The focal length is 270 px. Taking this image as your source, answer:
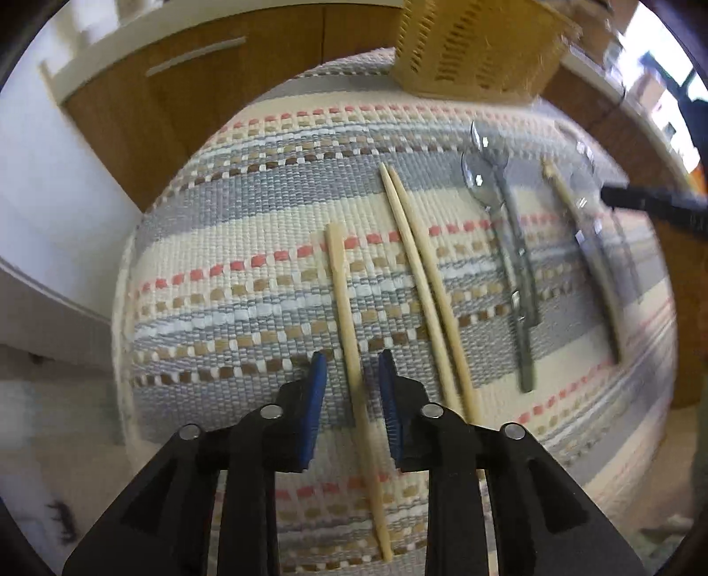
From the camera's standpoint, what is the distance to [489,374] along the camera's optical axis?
0.133 m

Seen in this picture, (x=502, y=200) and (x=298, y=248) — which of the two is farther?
(x=502, y=200)

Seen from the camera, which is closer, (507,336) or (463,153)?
(507,336)

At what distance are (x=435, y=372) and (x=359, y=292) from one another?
0.058 m

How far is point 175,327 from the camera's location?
0.418 ft

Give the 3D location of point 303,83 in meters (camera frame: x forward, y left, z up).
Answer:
(0.194, 0.047, 0.196)

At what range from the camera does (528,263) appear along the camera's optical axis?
0.156 metres

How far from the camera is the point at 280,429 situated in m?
0.072

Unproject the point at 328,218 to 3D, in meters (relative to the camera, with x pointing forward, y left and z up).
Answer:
(0.153, 0.015, 0.044)

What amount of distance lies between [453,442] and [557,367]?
129 mm

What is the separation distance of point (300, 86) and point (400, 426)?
0.874ft

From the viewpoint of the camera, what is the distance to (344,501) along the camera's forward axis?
0.109 meters

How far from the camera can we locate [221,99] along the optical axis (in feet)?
0.946

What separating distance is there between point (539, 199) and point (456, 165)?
0.079 metres

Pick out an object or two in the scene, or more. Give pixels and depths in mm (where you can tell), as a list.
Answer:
- basket (478, 40)
- striped mat (248, 247): 144 mm
- single wooden chopstick (349, 319): 136 mm

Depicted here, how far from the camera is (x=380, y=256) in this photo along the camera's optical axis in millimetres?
148

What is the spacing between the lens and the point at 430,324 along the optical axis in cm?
13.7

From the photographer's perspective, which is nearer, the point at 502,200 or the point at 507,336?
the point at 507,336
